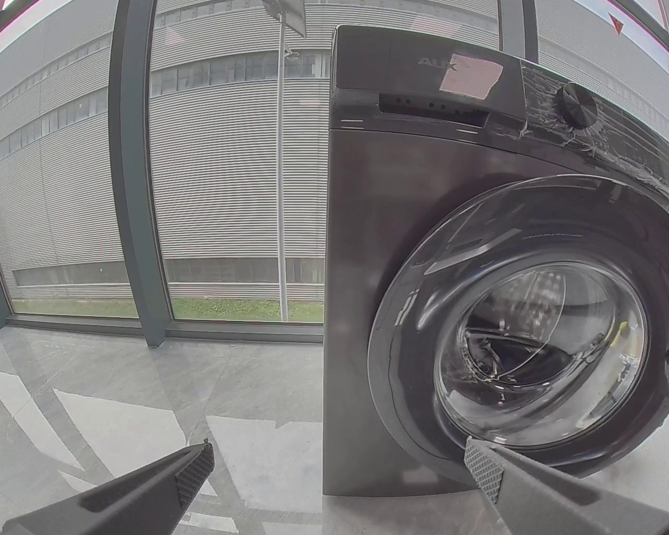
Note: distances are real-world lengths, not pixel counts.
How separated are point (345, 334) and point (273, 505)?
0.491 meters

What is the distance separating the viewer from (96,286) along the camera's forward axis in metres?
1.130

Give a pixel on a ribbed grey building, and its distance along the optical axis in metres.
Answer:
(219, 162), 0.997 metres

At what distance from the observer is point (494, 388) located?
42.7 cm

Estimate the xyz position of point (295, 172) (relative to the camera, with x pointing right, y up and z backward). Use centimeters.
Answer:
(-14.5, 36.1, -101.1)

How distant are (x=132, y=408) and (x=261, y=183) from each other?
936 millimetres

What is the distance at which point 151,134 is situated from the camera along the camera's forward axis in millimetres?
951

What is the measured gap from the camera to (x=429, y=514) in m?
0.447

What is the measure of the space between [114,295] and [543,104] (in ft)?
5.414

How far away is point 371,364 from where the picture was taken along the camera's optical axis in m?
0.328

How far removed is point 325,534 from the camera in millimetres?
410

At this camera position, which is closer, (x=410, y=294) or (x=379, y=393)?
(x=410, y=294)

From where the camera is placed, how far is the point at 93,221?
3.394ft

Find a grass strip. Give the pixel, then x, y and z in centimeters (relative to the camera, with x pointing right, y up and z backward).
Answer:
(242, 308), at (-41.9, -18.0, -118.6)

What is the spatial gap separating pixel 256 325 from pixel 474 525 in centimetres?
108.9

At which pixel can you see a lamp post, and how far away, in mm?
(282,172), 1012 mm

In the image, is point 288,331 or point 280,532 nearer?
point 280,532

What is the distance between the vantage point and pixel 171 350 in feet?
3.427

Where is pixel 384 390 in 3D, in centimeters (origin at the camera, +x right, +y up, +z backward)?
(6.9, -16.7, -34.3)

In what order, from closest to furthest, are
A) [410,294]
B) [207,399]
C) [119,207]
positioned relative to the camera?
[410,294]
[207,399]
[119,207]
